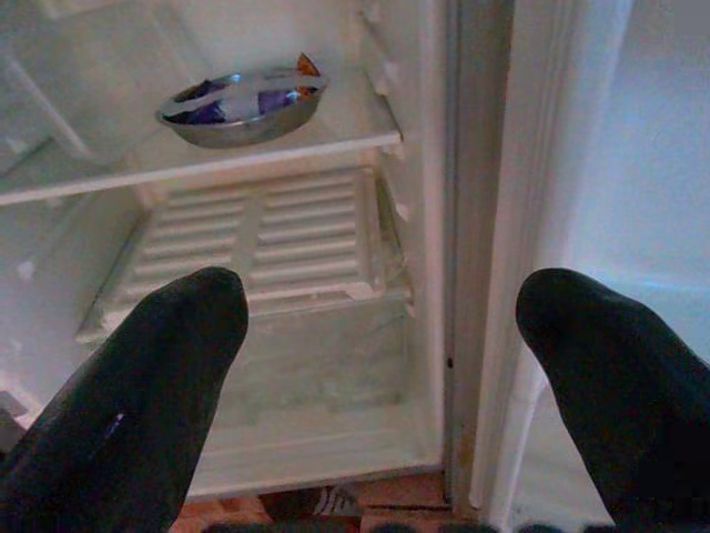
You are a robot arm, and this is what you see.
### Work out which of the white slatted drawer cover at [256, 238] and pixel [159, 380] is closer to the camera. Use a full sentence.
Of the two, the white slatted drawer cover at [256, 238] and pixel [159, 380], the one nearest the camera is pixel [159, 380].

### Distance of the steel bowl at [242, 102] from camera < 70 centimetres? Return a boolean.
True

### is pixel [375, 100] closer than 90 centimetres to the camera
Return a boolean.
True

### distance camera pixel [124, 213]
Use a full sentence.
Along the camera's viewing axis, pixel [124, 213] is 59.9 centimetres out.

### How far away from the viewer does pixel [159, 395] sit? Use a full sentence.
Looking through the camera, pixel [159, 395] is about 6.4 centimetres away.

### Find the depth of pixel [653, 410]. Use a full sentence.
The distance from the camera to pixel [653, 410] is 6.4 centimetres.

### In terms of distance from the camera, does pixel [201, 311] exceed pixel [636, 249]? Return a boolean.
False

